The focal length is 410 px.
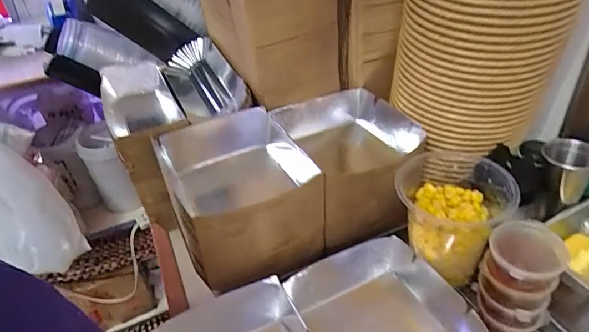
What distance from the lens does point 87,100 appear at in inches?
48.03

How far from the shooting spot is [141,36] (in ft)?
1.74

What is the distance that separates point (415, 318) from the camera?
1.502ft

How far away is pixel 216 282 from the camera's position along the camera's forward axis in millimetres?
357

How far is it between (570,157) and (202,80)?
0.42 m

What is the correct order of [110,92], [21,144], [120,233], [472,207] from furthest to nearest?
[120,233] → [21,144] → [110,92] → [472,207]

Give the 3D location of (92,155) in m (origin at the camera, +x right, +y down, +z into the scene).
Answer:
(-0.527, -0.027, 1.066)

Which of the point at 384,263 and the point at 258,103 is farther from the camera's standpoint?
the point at 258,103

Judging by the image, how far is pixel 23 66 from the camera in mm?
1029

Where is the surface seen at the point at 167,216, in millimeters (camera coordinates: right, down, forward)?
(-140, 56, 447)

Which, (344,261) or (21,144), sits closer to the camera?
(344,261)

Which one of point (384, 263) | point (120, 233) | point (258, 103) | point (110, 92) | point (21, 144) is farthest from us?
point (120, 233)

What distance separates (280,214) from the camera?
330 millimetres

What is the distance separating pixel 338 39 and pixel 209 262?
265mm

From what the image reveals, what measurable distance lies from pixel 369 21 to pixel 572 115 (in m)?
0.23

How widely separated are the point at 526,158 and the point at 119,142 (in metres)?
0.39

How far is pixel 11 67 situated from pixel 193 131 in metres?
0.90

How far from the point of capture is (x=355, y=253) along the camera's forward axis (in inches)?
15.35

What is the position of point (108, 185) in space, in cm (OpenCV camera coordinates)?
(-50.9, 5.4, 111.9)

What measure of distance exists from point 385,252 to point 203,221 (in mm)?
175

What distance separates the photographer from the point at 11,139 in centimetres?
88.7

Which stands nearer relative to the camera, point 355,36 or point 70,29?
point 355,36

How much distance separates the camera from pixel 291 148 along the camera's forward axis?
0.44 meters
